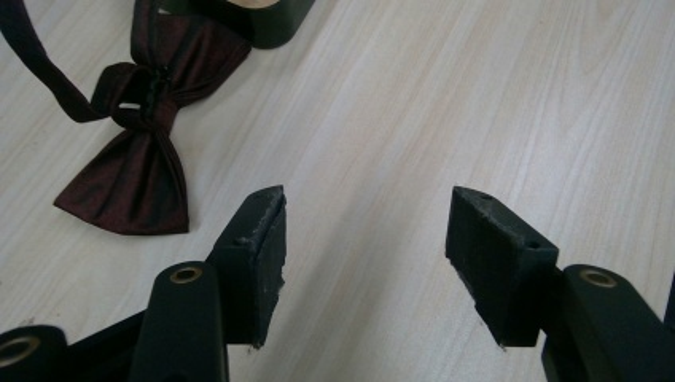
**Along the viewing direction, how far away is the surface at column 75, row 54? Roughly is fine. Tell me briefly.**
I'd say 20 centimetres.

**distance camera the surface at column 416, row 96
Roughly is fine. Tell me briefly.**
19 centimetres, roughly.

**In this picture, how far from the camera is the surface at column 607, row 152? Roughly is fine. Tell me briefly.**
Depth: 18 centimetres.

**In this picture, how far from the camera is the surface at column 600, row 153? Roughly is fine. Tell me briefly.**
About 18 centimetres from the camera.

